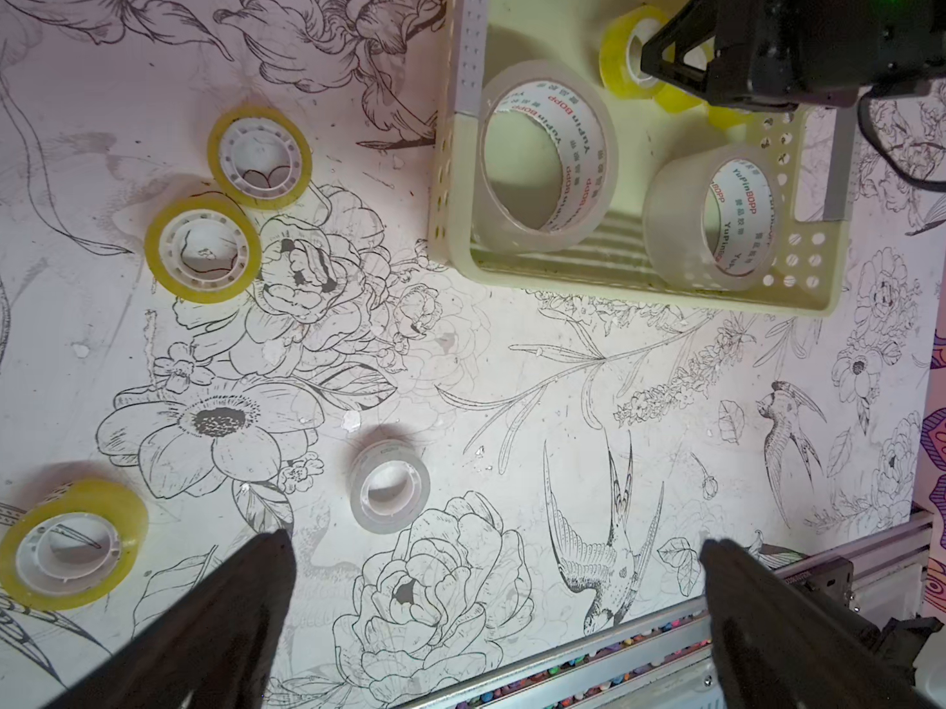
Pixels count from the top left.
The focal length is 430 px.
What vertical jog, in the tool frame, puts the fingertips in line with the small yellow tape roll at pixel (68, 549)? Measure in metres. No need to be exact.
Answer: down: 0.10m
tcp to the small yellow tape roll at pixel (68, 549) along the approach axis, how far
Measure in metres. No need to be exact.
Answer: about 0.08m
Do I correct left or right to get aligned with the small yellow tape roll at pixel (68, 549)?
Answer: left
